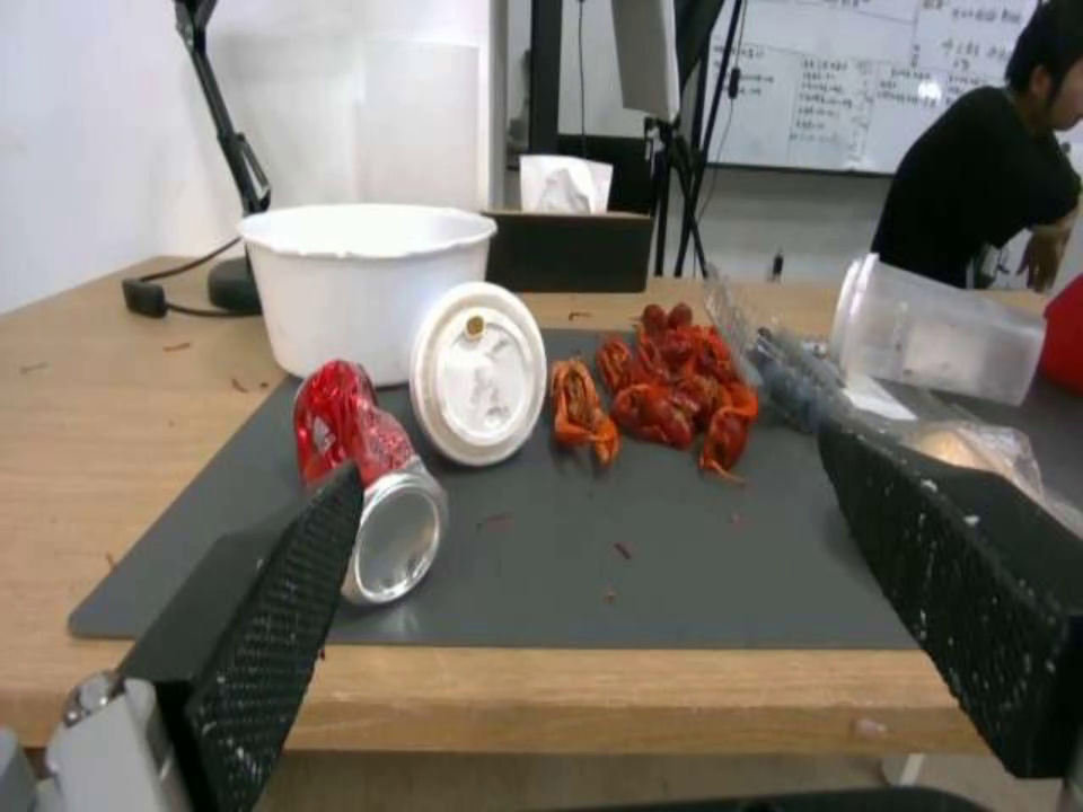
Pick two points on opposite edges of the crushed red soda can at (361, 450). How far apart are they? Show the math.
Physical size ≈ 12.5 cm
Opposite edges: (330, 362), (410, 589)
Apparent size = √((410 − 330)² + (589 − 362)²) = 241 px
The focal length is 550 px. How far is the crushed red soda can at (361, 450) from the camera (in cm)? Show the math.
Depth = focal length × physical size / apparent size = 550 × 12.5 / 241 = 28.5 cm
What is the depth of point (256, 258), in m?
0.439
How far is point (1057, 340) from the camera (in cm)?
54.6
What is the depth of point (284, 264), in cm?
41.8
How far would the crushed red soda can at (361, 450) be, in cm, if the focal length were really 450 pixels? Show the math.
Depth = focal length × physical size / apparent size = 450 × 12.5 / 241 = 23.3 cm
